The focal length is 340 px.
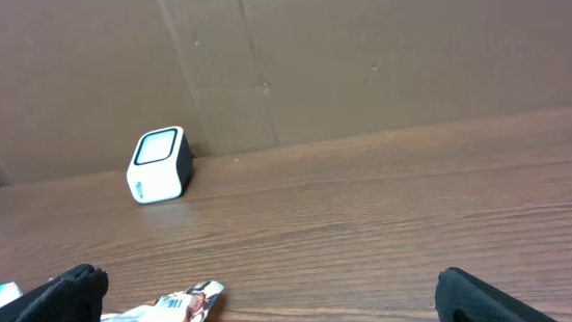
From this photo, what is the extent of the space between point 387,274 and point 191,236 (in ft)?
0.857

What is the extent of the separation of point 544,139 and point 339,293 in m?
0.368

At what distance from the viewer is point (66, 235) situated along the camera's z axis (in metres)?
0.538

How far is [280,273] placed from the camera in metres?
0.355

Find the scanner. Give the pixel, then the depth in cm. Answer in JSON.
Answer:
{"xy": [160, 165], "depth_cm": 54.7}

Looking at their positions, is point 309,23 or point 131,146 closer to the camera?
point 309,23

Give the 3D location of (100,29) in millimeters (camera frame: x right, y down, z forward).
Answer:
(-350, -248, 620)

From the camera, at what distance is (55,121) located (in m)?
0.752

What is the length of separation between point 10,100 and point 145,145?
1.411ft

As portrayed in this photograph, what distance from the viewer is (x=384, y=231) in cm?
37.6

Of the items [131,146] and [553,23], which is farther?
[131,146]

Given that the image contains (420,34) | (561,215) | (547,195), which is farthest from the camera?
(420,34)

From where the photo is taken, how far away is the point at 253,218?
458 millimetres

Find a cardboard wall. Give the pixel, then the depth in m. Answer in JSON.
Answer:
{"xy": [364, 46], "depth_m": 0.548}

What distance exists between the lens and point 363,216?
407 mm

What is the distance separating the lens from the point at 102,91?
687 mm

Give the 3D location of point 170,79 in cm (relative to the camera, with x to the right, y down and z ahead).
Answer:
(-22.2, -15.7, 64.2)

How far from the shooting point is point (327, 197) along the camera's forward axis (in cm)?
46.1

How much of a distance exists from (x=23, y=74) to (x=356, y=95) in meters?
0.706
